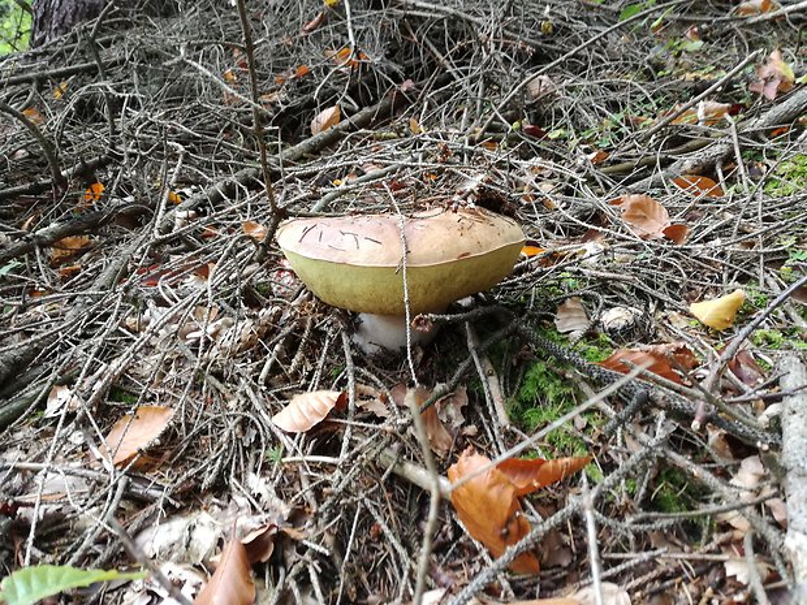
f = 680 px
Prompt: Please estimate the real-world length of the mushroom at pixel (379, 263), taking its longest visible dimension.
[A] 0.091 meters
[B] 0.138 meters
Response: [B] 0.138 meters

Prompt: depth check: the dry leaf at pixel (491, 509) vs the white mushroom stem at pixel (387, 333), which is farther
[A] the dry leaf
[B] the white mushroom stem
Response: [B] the white mushroom stem

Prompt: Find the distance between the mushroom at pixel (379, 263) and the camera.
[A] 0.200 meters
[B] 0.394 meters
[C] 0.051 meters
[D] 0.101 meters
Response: [B] 0.394 meters

